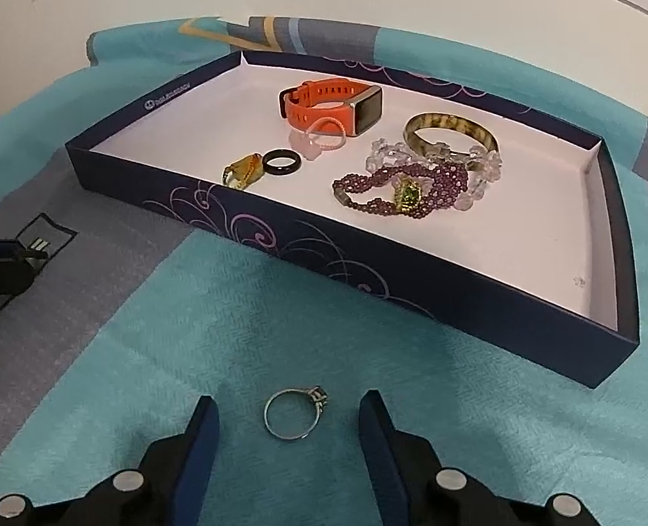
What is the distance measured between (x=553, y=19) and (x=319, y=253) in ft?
0.993

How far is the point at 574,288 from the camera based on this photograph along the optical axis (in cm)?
16.4

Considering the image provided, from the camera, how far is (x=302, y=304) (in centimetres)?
15.5

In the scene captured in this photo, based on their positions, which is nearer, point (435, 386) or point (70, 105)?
point (435, 386)

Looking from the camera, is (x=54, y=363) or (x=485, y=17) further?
(x=485, y=17)

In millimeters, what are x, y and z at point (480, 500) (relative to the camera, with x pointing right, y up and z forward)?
(32, -46, 65)

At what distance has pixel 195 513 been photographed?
0.073 meters

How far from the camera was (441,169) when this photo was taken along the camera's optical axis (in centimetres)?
20.1

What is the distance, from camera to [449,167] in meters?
0.203

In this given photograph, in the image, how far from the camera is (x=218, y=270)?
168mm

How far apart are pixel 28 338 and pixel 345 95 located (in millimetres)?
259

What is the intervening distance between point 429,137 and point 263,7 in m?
0.261

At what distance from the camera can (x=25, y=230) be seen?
191 mm

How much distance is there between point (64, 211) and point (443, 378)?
0.220m

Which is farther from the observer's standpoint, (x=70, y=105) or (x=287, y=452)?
(x=70, y=105)

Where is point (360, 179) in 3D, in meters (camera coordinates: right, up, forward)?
(0.020, 0.044, 0.211)

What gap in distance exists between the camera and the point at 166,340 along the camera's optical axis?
14.2 cm

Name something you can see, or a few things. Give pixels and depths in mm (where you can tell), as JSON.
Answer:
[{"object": "ring", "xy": [294, 413]}, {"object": "cloth", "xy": [284, 325], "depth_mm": 148}]
